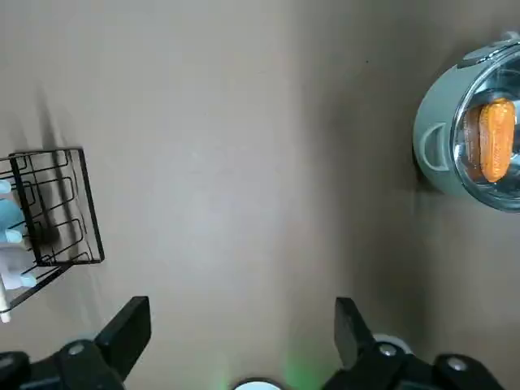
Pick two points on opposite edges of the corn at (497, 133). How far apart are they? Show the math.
Actual span ≈ 13.1 cm
Opposite edges: (497, 99), (497, 180)
Apparent span = 180 - 99 = 81 px
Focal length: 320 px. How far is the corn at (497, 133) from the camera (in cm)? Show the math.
Depth = focal length × actual span / apparent span = 320 × 13.1 / 81 = 51.8 cm
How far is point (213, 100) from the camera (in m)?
0.56
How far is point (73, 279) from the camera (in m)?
0.64
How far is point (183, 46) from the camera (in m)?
0.54
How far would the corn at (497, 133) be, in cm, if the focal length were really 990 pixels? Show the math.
Depth = focal length × actual span / apparent span = 990 × 13.1 / 81 = 160.1 cm
